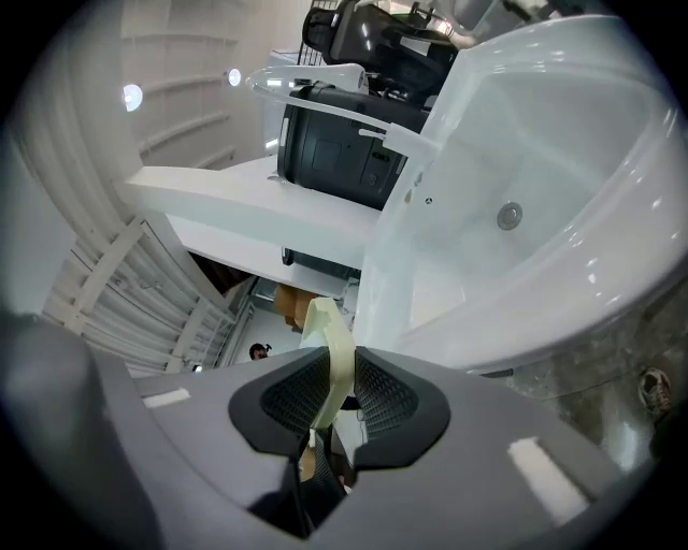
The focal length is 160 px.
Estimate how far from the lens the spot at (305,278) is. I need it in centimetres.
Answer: 153.4 centimetres.
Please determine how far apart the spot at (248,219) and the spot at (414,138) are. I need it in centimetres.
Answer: 70.3 centimetres.
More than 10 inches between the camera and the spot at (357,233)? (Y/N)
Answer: Y.
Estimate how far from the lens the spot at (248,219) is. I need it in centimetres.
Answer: 66.0 centimetres.
